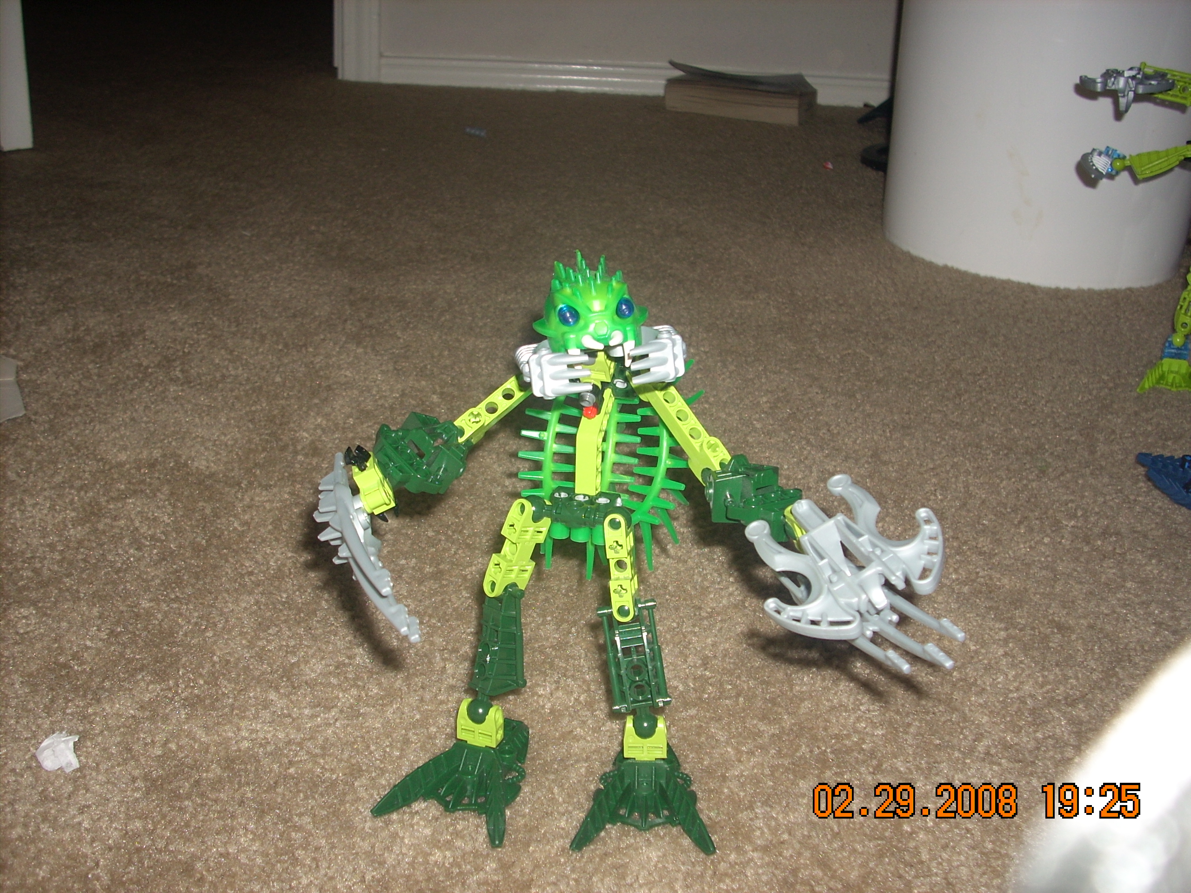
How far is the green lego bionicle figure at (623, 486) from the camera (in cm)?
44.6
